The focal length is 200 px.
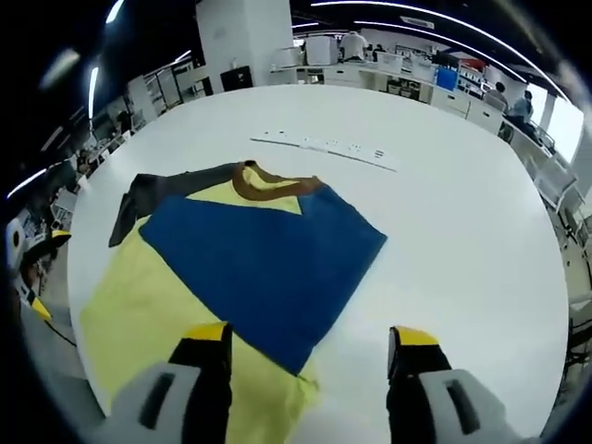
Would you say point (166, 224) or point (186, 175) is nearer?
point (166, 224)

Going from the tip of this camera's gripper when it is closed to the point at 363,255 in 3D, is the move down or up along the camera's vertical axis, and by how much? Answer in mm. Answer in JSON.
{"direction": "up", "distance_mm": 38}

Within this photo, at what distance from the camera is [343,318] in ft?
0.484

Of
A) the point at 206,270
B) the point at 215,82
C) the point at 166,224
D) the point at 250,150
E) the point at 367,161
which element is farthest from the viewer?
the point at 215,82

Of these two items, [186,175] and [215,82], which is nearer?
[186,175]

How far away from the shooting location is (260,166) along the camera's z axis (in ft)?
0.946

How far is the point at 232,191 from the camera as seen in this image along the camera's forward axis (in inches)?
9.84

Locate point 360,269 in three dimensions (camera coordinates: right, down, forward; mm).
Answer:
(47, 29, 165)

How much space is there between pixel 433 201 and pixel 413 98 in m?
4.583

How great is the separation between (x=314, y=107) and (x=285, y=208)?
1.333ft

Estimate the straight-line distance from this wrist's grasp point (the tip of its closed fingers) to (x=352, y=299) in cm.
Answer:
4.0

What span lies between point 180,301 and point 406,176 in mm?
327

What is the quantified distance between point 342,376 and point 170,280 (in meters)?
0.196

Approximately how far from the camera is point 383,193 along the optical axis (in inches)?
9.04

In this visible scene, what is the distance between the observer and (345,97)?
1.708 ft

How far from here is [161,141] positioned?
19.82 inches

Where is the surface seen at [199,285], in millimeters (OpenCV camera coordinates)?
(-107, 49, 170)

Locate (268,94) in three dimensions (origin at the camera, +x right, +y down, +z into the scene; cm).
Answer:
(-15.5, -57.9, 63.0)

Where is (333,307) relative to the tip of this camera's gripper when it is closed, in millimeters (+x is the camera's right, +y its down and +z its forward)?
(10, 2, 21)

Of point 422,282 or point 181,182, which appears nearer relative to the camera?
point 422,282

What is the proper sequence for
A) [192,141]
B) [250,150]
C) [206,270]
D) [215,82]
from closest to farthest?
[206,270]
[250,150]
[192,141]
[215,82]

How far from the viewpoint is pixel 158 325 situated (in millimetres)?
146

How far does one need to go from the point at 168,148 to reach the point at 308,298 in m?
0.586

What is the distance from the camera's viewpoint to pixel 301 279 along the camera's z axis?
166 millimetres

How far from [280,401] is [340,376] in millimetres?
51

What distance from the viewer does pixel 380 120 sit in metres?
0.383

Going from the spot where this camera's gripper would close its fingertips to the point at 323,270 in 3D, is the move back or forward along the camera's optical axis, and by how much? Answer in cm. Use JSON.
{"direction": "forward", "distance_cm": 4.1}
